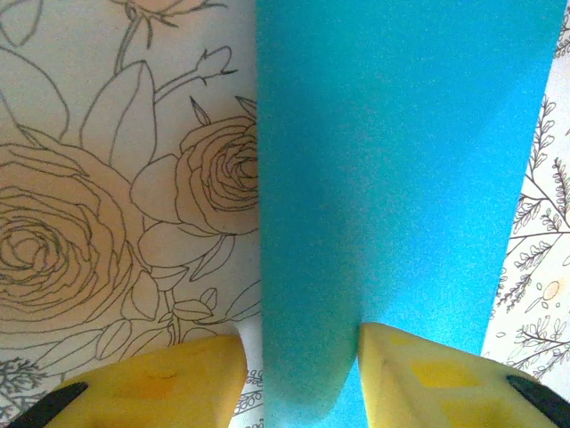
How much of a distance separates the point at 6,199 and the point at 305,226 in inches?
2.29

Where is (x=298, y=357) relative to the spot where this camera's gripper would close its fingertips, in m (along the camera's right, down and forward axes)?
(0.001, 0.005, 0.001)

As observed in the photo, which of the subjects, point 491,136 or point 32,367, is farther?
point 491,136

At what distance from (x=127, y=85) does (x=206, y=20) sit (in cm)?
1.8

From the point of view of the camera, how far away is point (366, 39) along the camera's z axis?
2.85 inches

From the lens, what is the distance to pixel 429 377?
72 millimetres

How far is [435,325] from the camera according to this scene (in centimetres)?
11.3

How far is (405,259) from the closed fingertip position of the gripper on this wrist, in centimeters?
3.8

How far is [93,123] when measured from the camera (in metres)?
0.06

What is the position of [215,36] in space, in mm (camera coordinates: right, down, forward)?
(-13, -33, 64)

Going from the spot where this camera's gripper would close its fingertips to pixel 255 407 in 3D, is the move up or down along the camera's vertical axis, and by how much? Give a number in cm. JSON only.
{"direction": "down", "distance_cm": 2.2}

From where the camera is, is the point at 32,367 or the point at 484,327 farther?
the point at 484,327

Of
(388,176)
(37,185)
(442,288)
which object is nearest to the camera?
(37,185)

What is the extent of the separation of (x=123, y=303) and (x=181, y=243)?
0.02 metres

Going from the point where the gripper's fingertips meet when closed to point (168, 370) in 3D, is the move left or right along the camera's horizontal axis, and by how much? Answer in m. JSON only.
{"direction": "left", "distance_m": 0.026}

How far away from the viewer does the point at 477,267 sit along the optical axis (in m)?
0.11

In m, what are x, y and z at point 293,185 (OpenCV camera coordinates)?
(0.001, -0.007, 0.078)

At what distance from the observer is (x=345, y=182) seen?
3.23 inches

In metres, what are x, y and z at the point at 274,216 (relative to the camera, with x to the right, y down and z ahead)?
(-0.003, 0.000, 0.079)

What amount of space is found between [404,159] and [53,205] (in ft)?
0.25

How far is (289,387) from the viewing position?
99 millimetres

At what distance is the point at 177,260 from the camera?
0.08 meters

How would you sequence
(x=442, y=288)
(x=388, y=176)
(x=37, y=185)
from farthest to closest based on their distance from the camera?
(x=442, y=288) → (x=388, y=176) → (x=37, y=185)

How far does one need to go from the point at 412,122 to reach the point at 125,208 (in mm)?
68

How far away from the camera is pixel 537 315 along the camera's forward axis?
14.2 centimetres
